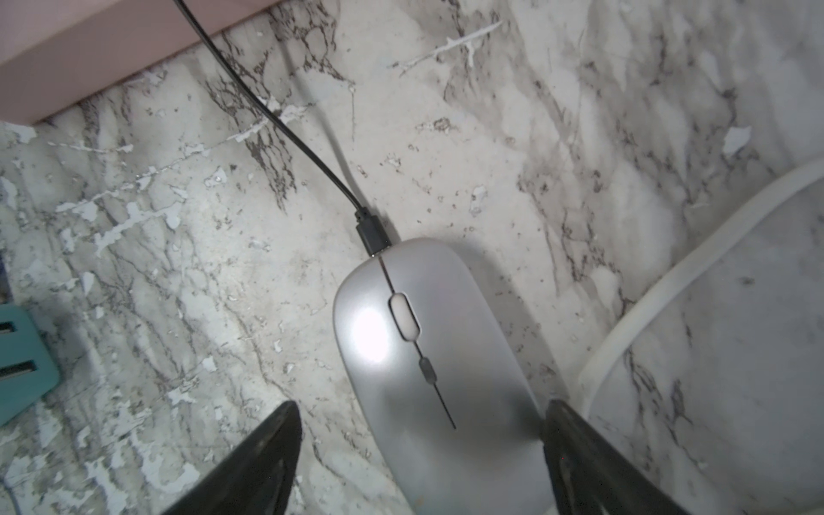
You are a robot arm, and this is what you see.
Q1. If the photo were flipped upside down, which of the silver mouse at (x=437, y=356) or the plug at (x=374, y=234) would end up nearer the bottom edge?
A1. the plug

Q2. Sweeping a ruler's edge bottom-to-top across the picture, which object does it meet first, the silver mouse at (x=437, y=356) or the plug at (x=374, y=234)?
A2. the silver mouse

